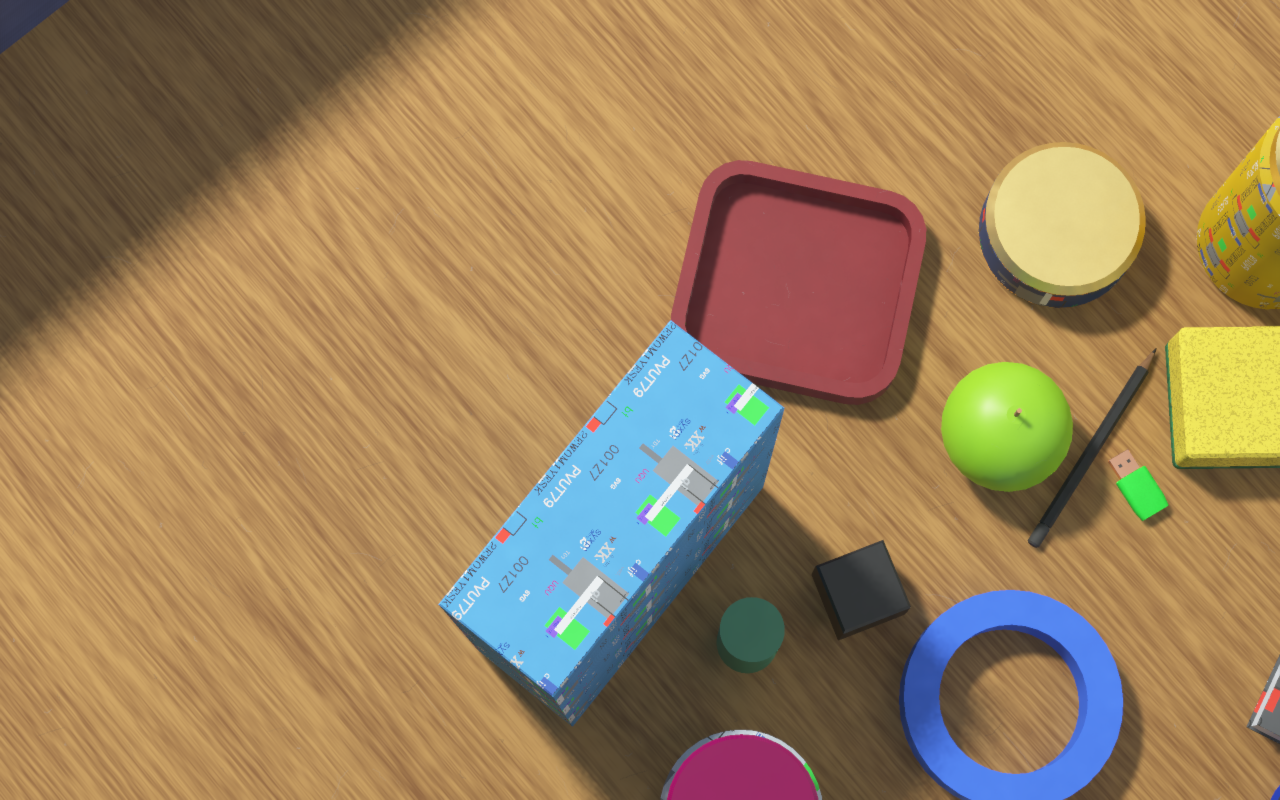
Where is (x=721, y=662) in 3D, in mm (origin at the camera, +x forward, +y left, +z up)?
(1151, -43, -138)

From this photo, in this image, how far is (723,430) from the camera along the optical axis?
3.162 feet

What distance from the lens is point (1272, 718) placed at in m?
1.120

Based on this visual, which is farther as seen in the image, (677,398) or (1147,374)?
(1147,374)

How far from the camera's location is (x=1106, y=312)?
3.898 ft

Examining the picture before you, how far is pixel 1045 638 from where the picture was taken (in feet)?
3.746

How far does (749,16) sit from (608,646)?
40.1cm

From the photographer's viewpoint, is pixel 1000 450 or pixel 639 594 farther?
pixel 1000 450

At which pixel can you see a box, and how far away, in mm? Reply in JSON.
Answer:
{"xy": [618, 523], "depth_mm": 956}

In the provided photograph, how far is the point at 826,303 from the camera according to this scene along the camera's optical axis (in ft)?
3.896

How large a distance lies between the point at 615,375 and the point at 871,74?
222mm

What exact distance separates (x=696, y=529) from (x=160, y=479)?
0.336 metres

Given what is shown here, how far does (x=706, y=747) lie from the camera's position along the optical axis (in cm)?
100.0

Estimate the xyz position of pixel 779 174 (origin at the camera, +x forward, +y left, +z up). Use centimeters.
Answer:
(118.6, -7.6, 12.2)

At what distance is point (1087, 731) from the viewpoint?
111.8 centimetres

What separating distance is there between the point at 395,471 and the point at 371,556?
4.7cm

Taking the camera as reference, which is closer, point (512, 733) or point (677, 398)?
point (677, 398)

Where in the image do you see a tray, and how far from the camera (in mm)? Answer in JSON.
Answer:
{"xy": [801, 279], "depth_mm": 1190}

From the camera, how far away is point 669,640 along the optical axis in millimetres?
1154
